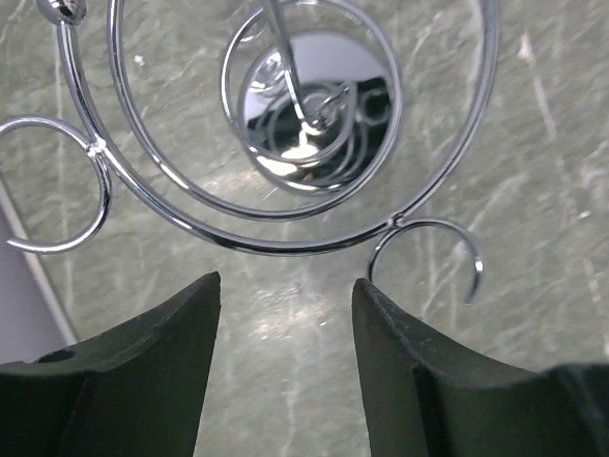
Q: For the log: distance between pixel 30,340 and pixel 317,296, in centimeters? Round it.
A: The segment joining pixel 30,340 and pixel 317,296 has a length of 29 cm.
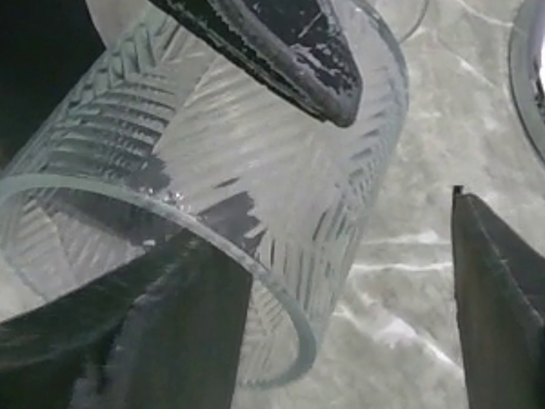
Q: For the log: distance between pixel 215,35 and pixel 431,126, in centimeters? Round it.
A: The segment joining pixel 215,35 and pixel 431,126 has a length of 23 cm.
